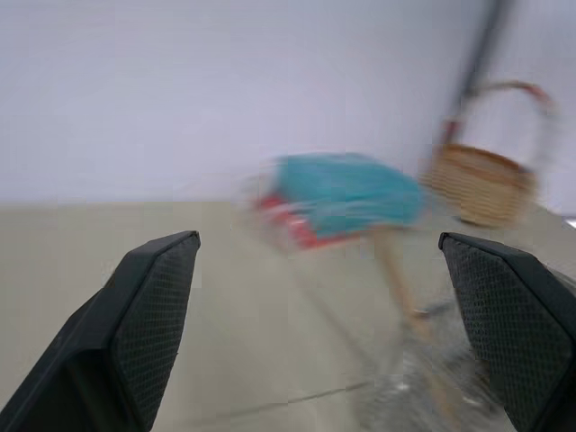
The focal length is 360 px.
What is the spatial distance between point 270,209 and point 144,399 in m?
0.512

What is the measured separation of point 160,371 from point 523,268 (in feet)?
0.255

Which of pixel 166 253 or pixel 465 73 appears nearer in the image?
pixel 166 253

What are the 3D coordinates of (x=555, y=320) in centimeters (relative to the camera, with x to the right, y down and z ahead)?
(4.6, 1.8, 6.0)

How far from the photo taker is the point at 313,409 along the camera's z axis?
326 mm

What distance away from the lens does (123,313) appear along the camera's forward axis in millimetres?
61

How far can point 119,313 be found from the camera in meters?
0.061

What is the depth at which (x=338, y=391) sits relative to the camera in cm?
34.4

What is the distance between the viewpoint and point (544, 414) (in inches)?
2.48

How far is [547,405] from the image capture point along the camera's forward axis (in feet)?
0.203

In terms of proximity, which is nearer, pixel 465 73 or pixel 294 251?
pixel 294 251

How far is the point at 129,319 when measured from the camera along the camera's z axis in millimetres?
61

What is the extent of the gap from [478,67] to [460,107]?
3.85 inches

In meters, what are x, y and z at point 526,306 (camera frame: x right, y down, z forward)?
(0.046, 0.017, 0.067)

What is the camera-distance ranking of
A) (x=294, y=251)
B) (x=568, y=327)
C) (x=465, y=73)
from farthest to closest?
(x=465, y=73) > (x=294, y=251) > (x=568, y=327)

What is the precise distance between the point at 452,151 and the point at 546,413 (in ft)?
2.638

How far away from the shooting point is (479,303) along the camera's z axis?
85 millimetres

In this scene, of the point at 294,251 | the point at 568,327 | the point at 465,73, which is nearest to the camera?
the point at 568,327

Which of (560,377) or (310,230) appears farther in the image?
(310,230)

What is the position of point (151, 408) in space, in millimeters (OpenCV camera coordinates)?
(-27, 38, 70)

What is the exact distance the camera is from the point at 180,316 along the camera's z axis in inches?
3.43

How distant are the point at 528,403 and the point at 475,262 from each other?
3.1cm
